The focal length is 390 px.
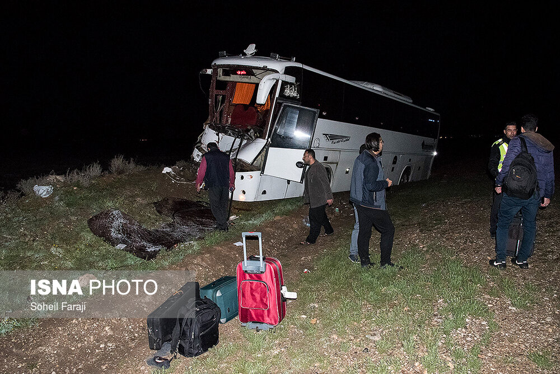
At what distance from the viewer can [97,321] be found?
5.09 meters

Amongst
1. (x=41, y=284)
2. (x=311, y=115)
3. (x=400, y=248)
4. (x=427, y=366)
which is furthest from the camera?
(x=311, y=115)

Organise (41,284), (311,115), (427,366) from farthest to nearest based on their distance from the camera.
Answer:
(311,115)
(41,284)
(427,366)

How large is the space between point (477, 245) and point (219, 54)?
26.1ft

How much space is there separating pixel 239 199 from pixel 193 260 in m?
3.30

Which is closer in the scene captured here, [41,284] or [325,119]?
[41,284]

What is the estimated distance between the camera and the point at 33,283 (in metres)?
5.77

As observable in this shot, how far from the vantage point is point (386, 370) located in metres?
3.89

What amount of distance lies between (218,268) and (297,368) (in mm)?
2766

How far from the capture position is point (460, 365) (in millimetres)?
3855

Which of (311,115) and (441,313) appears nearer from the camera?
(441,313)

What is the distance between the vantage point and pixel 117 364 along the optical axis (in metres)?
4.41

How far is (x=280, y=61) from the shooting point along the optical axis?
970 centimetres

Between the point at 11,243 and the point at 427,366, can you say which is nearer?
the point at 427,366

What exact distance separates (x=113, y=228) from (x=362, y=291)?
15.6 feet

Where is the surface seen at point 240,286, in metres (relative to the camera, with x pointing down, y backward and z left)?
(1.20, -4.71, 0.48)

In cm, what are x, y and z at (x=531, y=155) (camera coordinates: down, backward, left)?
(-43, -530, -342)

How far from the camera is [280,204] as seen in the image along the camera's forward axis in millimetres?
10242

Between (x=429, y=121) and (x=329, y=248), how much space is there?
12.1 metres

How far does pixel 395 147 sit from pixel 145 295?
1110 cm

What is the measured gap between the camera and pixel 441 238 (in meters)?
7.44

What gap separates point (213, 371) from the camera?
162 inches

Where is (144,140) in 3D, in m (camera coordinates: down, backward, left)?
(-4.24, -35.75, 12.41)
